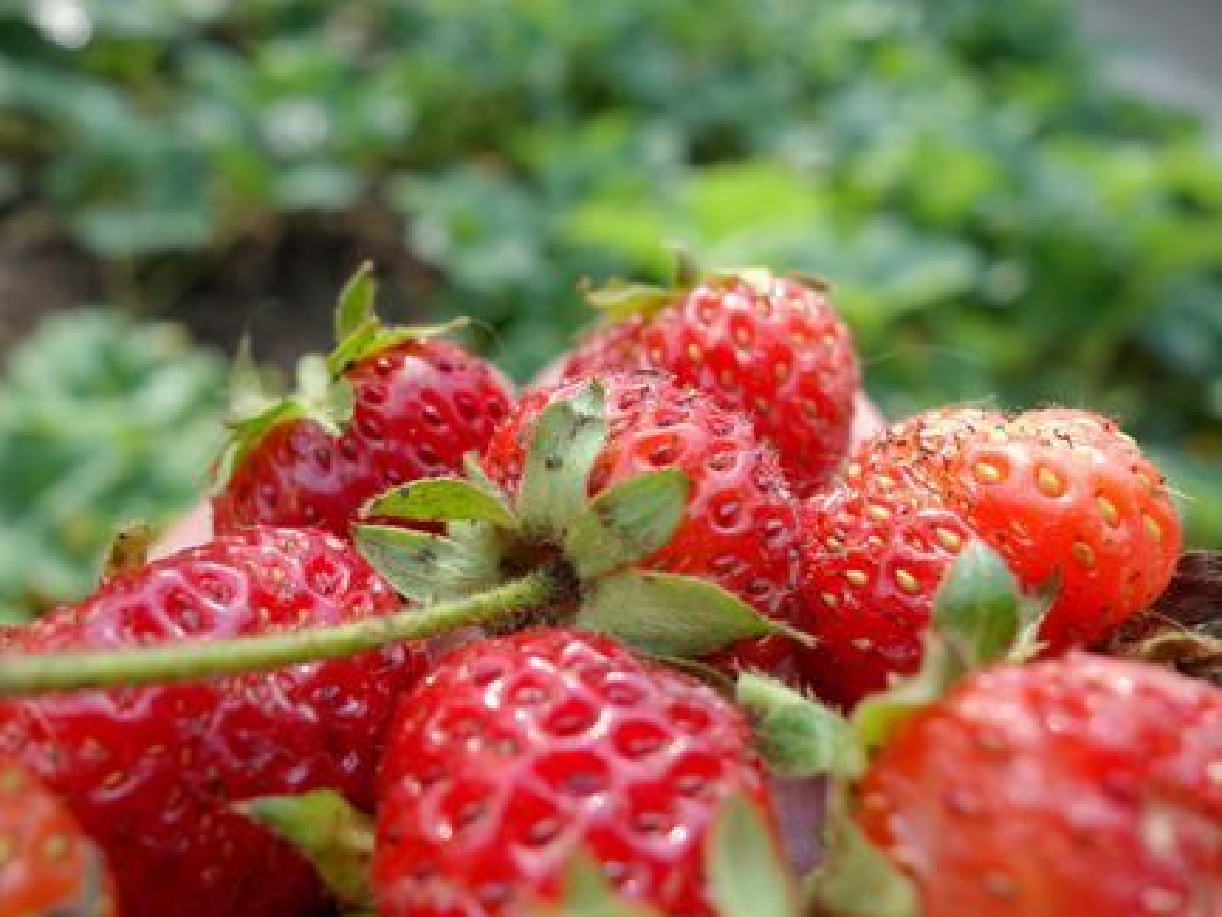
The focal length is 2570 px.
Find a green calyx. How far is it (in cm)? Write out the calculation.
Location: (563, 540)
Edges: (382, 495), (800, 636)
Size in the image = √((800 - 382)² + (636 - 495)²) = 441 px
Real size ≈ 2.5 cm
Depth = focal length × real size / size in the image = 2570 × 2.5 / 441 = 14.6 cm
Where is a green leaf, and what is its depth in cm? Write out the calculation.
Location: (673, 613)
Edges: (585, 602), (808, 639)
Size in the image = √((808 - 585)² + (639 - 602)²) = 226 px
Real size ≈ 1.3 cm
Depth = focal length × real size / size in the image = 2570 × 1.3 / 226 = 14.8 cm
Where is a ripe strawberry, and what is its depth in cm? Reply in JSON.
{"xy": [210, 726], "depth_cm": 14.4}
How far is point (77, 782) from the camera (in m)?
0.141
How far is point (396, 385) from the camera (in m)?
0.173
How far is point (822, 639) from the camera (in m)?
0.160
